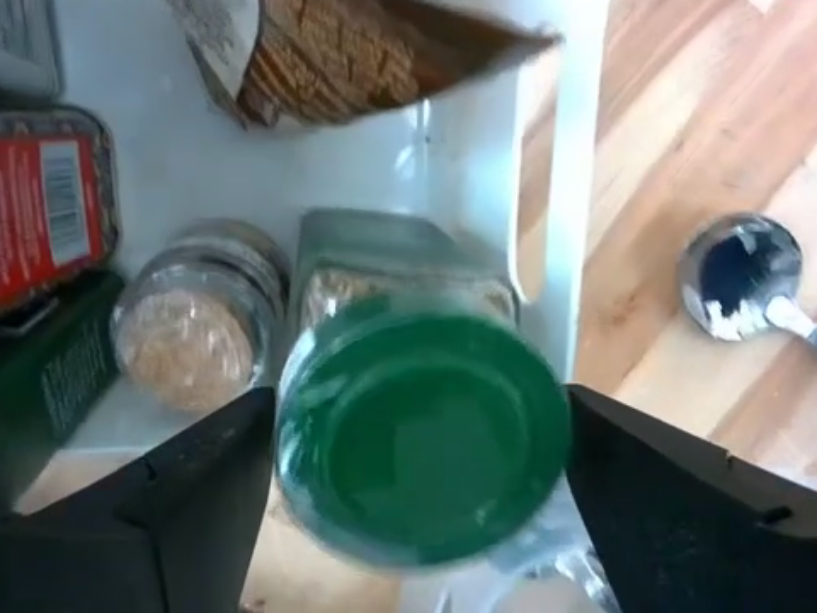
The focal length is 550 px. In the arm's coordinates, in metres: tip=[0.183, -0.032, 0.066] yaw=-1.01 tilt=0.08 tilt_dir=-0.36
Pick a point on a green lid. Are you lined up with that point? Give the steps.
Green lid: at (424, 441)
Going straight down, the gripper lands at: (418, 408)
Offset right in the image ≈ -0.004 m
Offset up in the image ≈ 0.007 m (as if seen from straight overhead; perspective puts the point's pixel below the landing spot)
Image right, in the arm's axes = (cos(yaw), sin(yaw)) = (cos(-1.01), sin(-1.01)) = (0.532, -0.847)
Image up, in the arm's axes = (-sin(yaw), cos(yaw)) = (0.847, 0.532)
Move = offset right · image right + offset up · image up = -0.004 · (0.532, -0.847) + 0.007 · (0.847, 0.532) = (0.004, 0.007) m
New position = tip + move = (0.183, -0.032) + (0.004, 0.007) = (0.187, -0.025) m
Length of the move = √(0.004² + 0.007²) = 0.008 m
Lined up (within 0.02 m)? 0.008 < 0.02, so yes
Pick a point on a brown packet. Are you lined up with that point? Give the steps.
Brown packet: at (312, 62)
Going straight down, the gripper lands at: (418, 408)
Offset right in the image ≈ -0.019 m
Offset up in the image ≈ 0.063 m
Image right, in the arm's axes = (cos(yaw), sin(yaw)) = (cos(-1.01), sin(-1.01)) = (0.532, -0.847)
Image up, in the arm's axes = (-sin(yaw), cos(yaw)) = (0.847, 0.532)
Move = offset right · image right + offset up · image up = -0.019 · (0.532, -0.847) + 0.063 · (0.847, 0.532) = (0.043, 0.050) m
New position = tip + move = (0.183, -0.032) + (0.043, 0.050) = (0.226, 0.018) m
Length of the move = √(0.043² + 0.050²) = 0.066 m
Lined up (within 0.02 m)? 0.066 ≥ 0.02, so no
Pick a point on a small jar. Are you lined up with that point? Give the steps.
Small jar: at (201, 307)
Going straight down, the gripper lands at: (418, 408)
Offset right in the image ≈ -0.046 m
Offset up in the image ≈ 0.015 m
Image right, in the arm's axes = (cos(yaw), sin(yaw)) = (cos(-1.01), sin(-1.01)) = (0.532, -0.847)
Image up, in the arm's axes = (-sin(yaw), cos(yaw)) = (0.847, 0.532)
Move = offset right · image right + offset up · image up = -0.046 · (0.532, -0.847) + 0.015 · (0.847, 0.532) = (-0.012, 0.047) m
New position = tip + move = (0.183, -0.032) + (-0.012, 0.047) = (0.171, 0.015) m
Length of the move = √((-0.012)² + 0.047²) = 0.049 m
Lined up (within 0.02 m)? 0.049 ≥ 0.02, so no
